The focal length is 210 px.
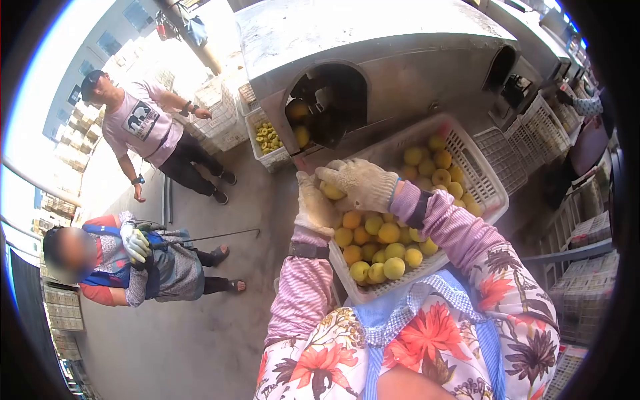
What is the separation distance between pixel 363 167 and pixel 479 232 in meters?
0.23

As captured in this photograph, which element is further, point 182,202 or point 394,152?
point 182,202

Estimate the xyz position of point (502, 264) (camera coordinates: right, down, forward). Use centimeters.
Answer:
(25.2, 8.3, 17.4)

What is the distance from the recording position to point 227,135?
5.865 feet

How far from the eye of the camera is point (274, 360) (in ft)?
0.71

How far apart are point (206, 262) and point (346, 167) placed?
1.60 metres

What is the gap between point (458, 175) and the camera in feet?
1.73

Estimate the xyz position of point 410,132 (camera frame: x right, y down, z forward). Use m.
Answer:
(0.280, -0.200, 0.521)

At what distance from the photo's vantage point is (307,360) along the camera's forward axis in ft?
0.64

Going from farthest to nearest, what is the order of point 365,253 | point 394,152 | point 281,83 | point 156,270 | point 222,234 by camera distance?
point 222,234
point 156,270
point 365,253
point 394,152
point 281,83

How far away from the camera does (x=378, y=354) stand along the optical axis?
6.72 inches

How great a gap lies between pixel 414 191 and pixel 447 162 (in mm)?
344

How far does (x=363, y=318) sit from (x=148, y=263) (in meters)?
0.93

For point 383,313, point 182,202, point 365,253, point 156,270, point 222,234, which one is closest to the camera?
point 383,313

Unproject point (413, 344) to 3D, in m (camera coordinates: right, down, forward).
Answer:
(0.109, 0.154, 0.162)

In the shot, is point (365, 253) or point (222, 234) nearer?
point (365, 253)

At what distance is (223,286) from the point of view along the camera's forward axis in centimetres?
146.1

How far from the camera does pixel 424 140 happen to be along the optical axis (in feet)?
1.86

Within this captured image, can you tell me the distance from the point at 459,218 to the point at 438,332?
18.4cm

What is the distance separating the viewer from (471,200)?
20.20 inches

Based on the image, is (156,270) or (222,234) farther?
(222,234)

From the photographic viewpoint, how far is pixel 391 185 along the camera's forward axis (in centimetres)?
31.8

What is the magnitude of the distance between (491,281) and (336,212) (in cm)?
29.4
